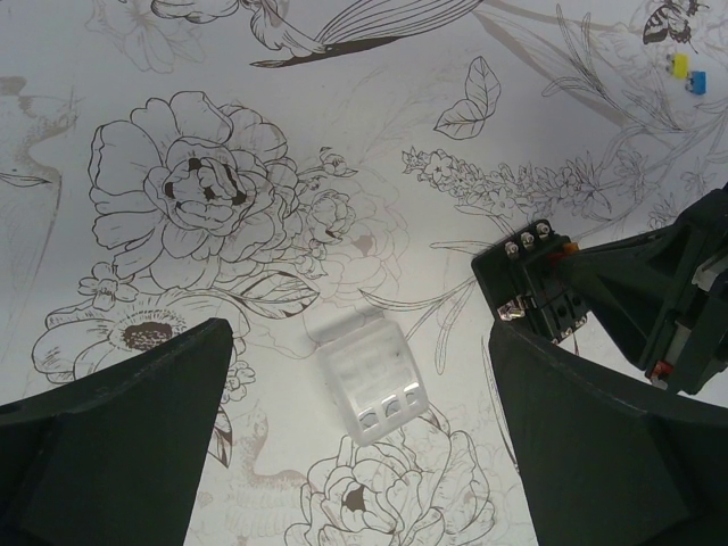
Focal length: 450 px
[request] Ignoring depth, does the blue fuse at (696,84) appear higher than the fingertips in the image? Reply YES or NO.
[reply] YES
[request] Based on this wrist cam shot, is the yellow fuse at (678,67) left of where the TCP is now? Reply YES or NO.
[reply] NO
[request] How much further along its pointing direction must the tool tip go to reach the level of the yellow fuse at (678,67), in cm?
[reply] about 29.2 centimeters
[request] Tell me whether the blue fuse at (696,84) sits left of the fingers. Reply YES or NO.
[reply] NO
